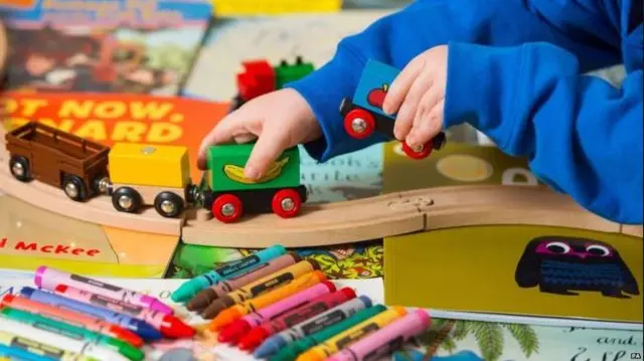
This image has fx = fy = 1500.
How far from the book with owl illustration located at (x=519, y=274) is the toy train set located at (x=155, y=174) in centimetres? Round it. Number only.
26
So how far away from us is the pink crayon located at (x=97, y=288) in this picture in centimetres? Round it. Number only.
93
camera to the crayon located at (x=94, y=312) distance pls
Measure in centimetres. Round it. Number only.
91
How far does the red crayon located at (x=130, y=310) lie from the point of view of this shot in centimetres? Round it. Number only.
92
